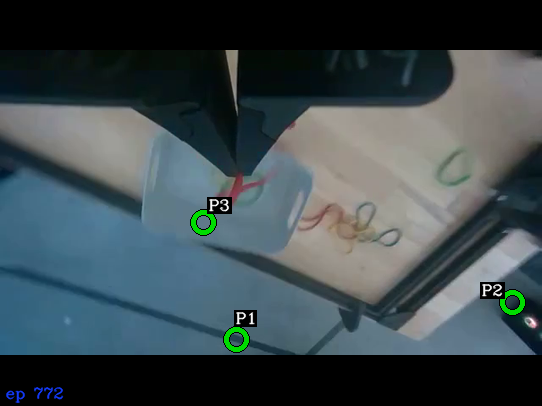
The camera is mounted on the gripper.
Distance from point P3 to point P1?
178.1 centimeters
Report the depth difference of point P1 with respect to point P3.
151.6 centimeters
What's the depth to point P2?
179.4 centimeters
